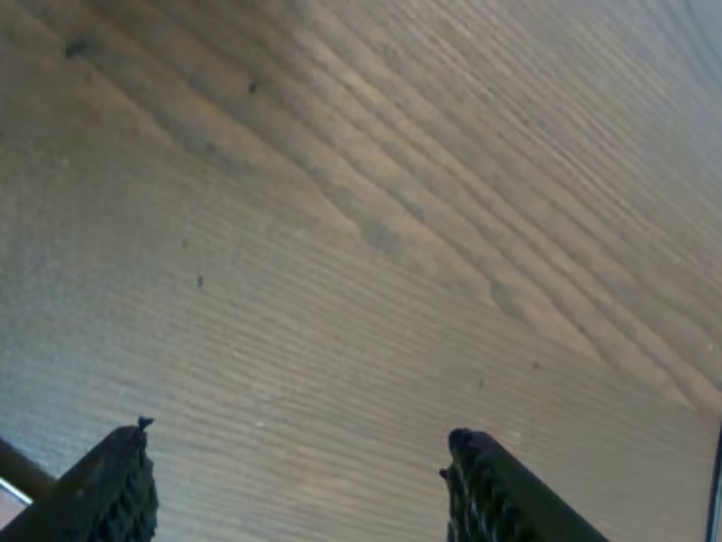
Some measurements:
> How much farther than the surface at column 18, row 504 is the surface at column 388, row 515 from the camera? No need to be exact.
~9 cm
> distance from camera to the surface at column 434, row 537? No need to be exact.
~30 cm
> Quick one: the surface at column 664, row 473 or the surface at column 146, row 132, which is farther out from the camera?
The surface at column 664, row 473
